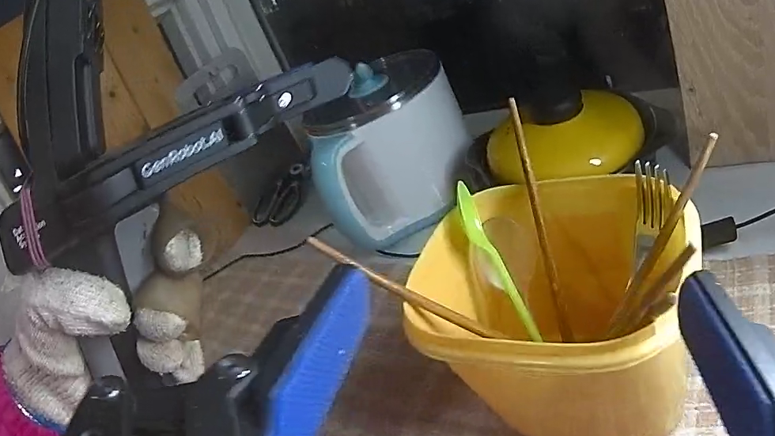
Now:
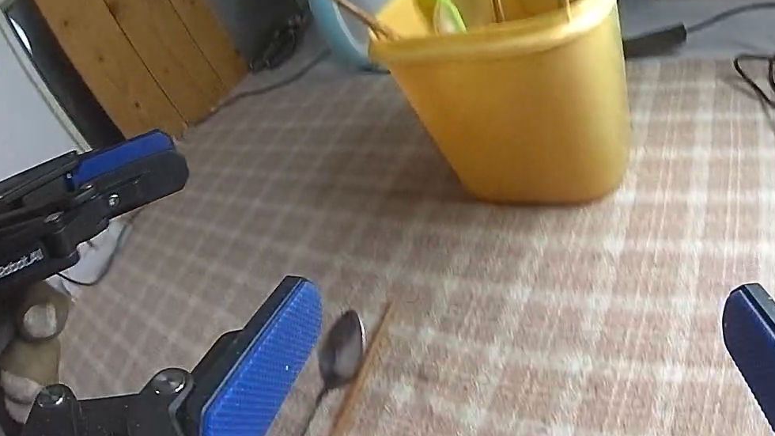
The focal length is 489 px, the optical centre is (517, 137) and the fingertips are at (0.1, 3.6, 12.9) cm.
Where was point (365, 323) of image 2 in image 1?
out of view
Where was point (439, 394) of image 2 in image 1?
out of view
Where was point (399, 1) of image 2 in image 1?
[432, 246]
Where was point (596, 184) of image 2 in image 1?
[657, 431]
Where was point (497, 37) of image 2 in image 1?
[571, 354]
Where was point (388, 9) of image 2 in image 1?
[421, 261]
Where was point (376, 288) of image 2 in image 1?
out of view
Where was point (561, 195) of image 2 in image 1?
out of view
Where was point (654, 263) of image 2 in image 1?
out of view
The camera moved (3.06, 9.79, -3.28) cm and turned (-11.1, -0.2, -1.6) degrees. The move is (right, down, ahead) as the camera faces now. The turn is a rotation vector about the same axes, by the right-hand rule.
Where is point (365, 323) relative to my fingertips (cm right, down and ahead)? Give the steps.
Same point in image 1: out of view, so can't triangulate
Depth ≈ 29.2 cm
Right of the camera ≈ -9.9 cm
Down from the camera ≈ 12.1 cm
Offset = (right, down, depth) - fingertips = (-9.9, 12.1, 29.2) - (0.1, 3.6, 12.9) = (-10.0, 8.5, 16.3) cm
Between the fingers? no
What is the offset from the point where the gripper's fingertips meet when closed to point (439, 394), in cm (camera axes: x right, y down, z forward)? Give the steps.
Same point in image 1: out of view, so can't triangulate
Depth ≈ 24.3 cm
Right of the camera ≈ -4.4 cm
Down from the camera ≈ 14.3 cm
Offset = (right, down, depth) - fingertips = (-4.4, 14.3, 24.3) - (0.1, 3.6, 12.9) = (-4.5, 10.7, 11.4) cm
Between the fingers? no
